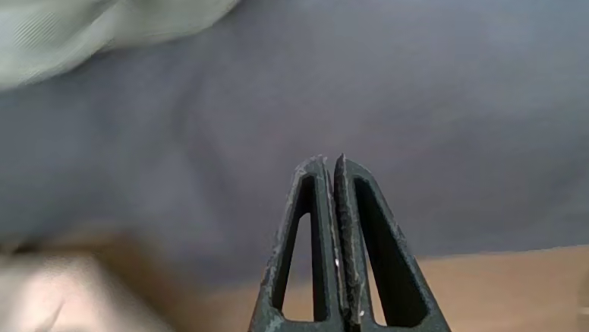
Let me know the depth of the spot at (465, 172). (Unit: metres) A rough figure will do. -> 0.38 metres
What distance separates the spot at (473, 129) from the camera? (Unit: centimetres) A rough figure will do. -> 36 centimetres
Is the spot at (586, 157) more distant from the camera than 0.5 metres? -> no
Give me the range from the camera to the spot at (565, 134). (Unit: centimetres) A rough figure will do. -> 36 centimetres
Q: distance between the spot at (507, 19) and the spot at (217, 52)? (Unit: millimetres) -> 185 millimetres
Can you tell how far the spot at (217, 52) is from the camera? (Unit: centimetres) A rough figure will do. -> 31 centimetres
